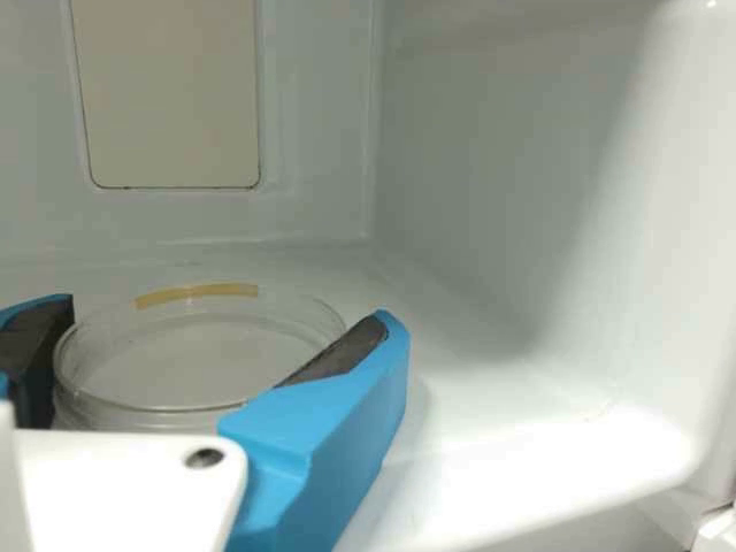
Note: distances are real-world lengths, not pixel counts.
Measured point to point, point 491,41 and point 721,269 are 13 cm apart.
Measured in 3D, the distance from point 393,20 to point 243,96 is 9 cm.
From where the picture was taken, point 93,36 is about 27 cm away.
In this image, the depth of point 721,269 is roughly 14 cm.
